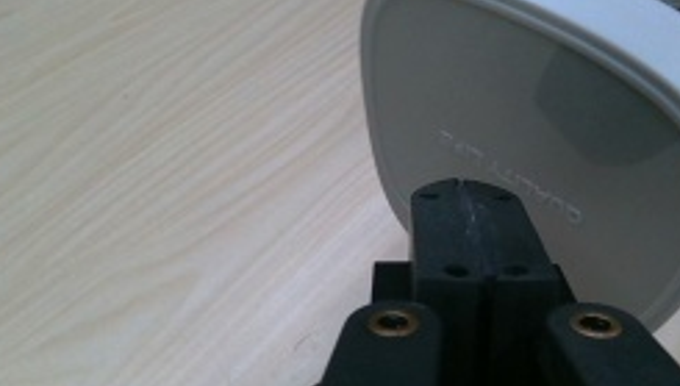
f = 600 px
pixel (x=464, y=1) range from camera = 0.093 metres
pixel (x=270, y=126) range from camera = 0.330 metres
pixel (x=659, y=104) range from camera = 0.079 metres
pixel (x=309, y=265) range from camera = 0.272 metres
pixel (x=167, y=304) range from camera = 0.266 metres
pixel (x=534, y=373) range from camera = 0.080 metres
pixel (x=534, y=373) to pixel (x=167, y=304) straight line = 0.211 metres
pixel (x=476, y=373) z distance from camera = 0.085 metres
